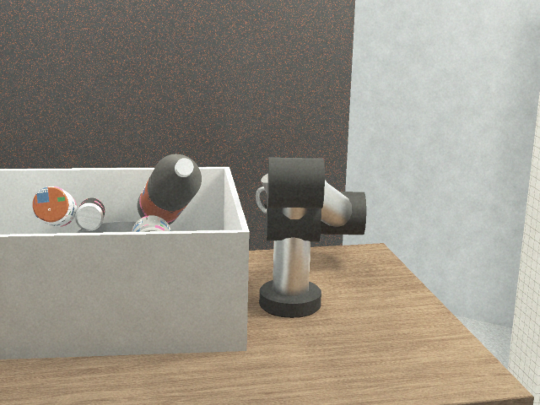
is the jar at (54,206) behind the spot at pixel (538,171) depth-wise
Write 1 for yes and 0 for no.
0
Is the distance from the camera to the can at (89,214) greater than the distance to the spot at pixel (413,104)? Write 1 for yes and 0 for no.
0
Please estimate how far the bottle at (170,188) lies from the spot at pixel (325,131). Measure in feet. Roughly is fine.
roughly 3 ft
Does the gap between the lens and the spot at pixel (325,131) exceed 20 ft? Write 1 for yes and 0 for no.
0
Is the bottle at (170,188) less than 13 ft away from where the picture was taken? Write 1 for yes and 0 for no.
1
